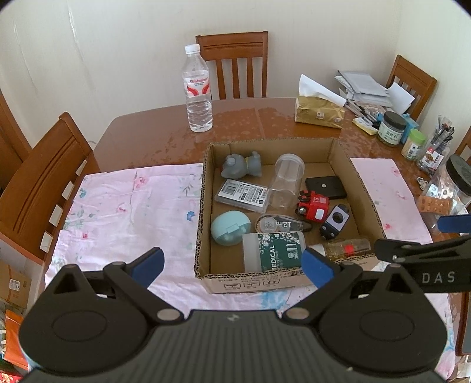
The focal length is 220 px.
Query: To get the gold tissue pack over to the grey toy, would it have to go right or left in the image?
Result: left
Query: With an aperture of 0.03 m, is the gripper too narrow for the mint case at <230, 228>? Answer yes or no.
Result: Yes
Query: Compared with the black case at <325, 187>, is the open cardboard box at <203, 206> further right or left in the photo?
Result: left
